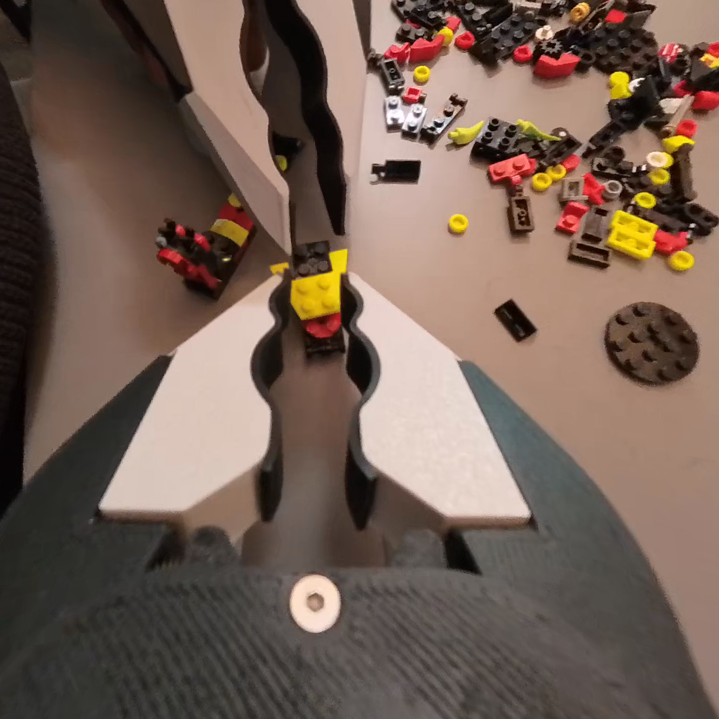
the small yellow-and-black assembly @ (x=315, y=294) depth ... 6.3 in
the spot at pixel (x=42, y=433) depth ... 6.4 in
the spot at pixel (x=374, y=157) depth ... 7.6 in
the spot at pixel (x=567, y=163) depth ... 7.5 in
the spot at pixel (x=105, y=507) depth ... 2.5 in
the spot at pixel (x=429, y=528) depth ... 2.7 in
